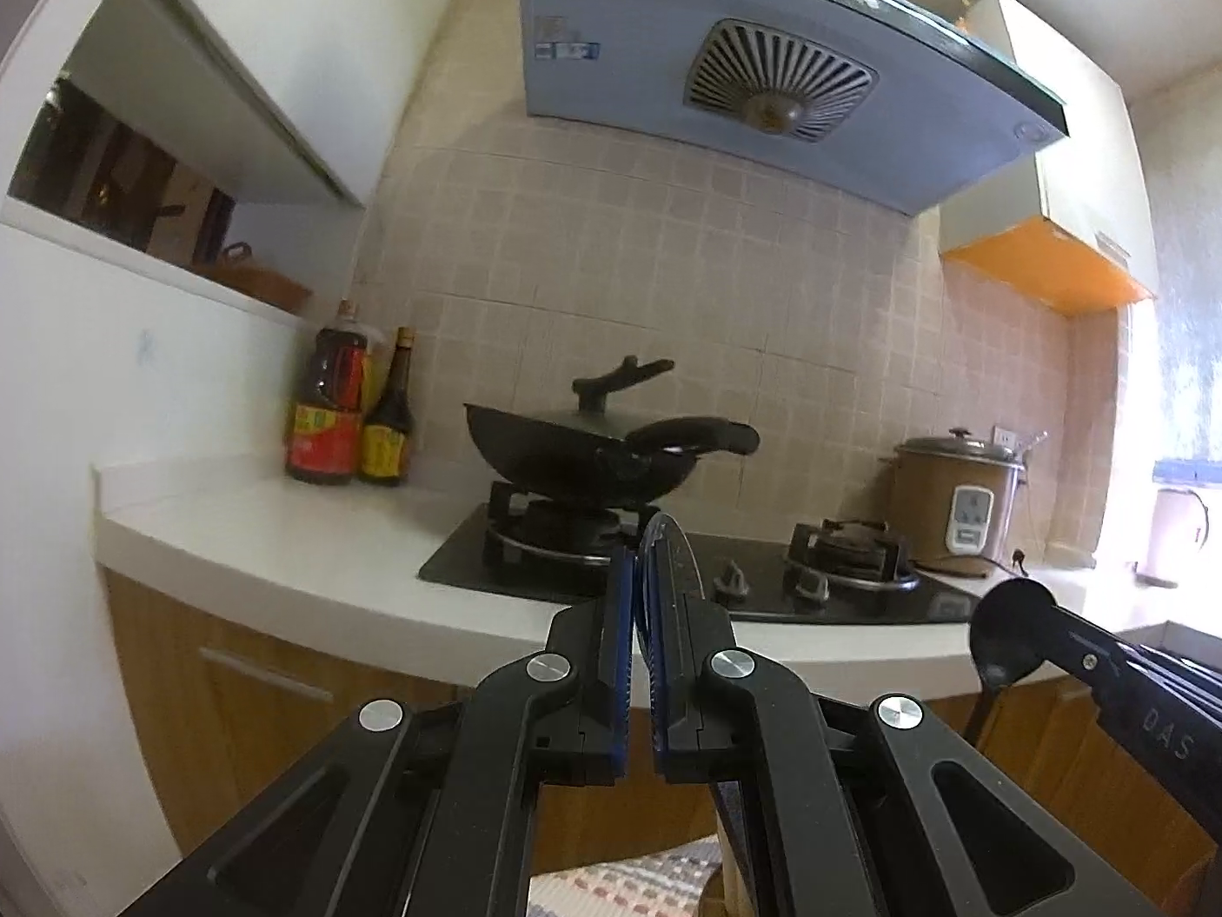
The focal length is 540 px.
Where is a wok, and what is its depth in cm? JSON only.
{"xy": [587, 455], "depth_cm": 57.0}
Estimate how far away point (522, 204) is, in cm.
94.9
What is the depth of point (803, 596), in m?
0.570
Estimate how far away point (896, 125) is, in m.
0.788
